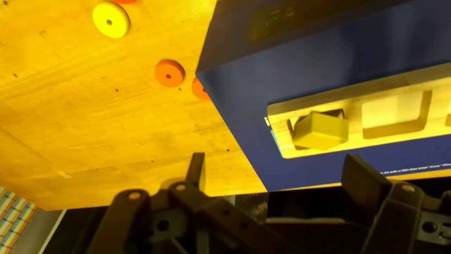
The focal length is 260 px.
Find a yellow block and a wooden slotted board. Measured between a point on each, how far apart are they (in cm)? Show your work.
Yellow block: pixel (322, 130), depth ≈ 17.4 cm
Wooden slotted board: pixel (355, 121), depth ≈ 18.7 cm
Offset across the image ≈ 2.9 cm
Depth offset = 18.7 - 17.4 = 1.3 cm
Total distance = √(offset across the image² + depth offset²) = √(2.9² + 1.3²) = 3.2 cm
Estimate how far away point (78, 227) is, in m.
0.76
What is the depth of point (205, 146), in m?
0.45
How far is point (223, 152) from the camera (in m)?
0.46
